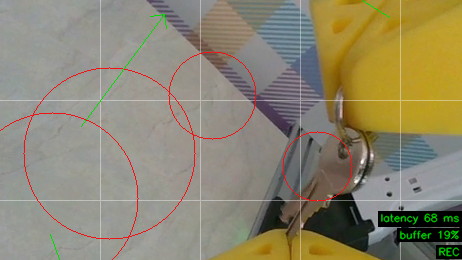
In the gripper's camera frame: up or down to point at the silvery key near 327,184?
up
